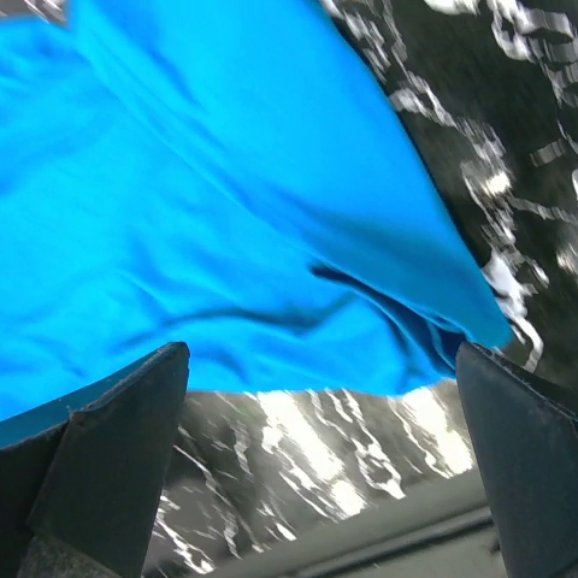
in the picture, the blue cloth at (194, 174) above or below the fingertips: above
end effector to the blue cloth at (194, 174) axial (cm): 18.1
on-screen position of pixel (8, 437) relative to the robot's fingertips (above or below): below
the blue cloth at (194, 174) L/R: left
